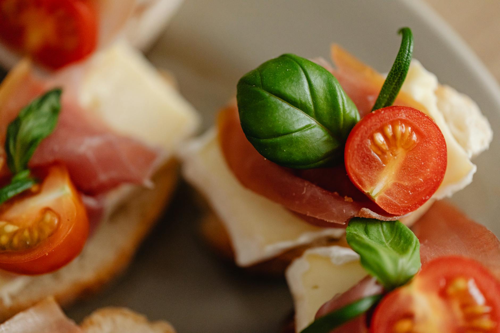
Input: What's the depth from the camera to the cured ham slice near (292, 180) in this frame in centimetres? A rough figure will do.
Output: roughly 16cm
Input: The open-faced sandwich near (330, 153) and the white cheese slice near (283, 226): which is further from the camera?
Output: the white cheese slice
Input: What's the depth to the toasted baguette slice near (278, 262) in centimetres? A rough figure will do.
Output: roughly 19cm
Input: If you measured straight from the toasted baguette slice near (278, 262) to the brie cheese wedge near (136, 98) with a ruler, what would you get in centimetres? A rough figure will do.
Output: roughly 7cm
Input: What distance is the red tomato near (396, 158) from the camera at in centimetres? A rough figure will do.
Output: roughly 14cm
